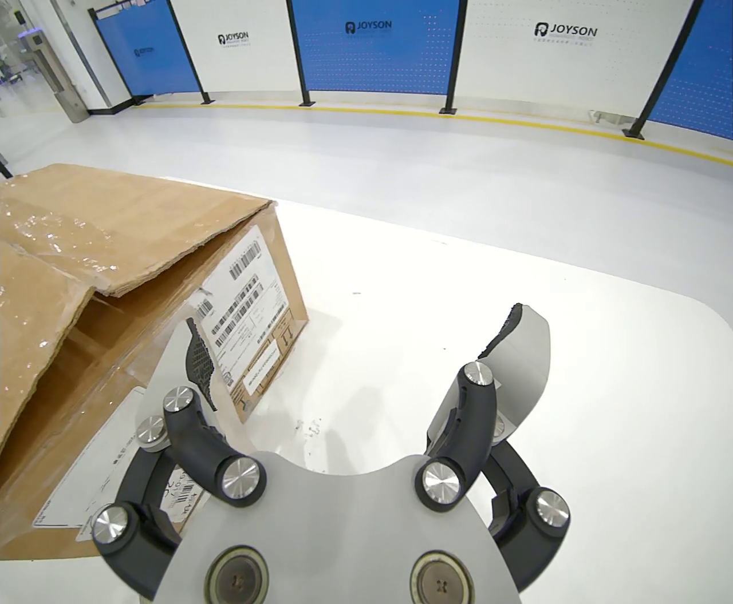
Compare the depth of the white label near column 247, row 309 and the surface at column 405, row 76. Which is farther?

The surface at column 405, row 76

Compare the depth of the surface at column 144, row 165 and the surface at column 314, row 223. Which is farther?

The surface at column 144, row 165

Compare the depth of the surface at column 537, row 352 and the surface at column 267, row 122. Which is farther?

The surface at column 267, row 122

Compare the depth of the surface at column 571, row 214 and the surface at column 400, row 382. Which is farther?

The surface at column 571, row 214

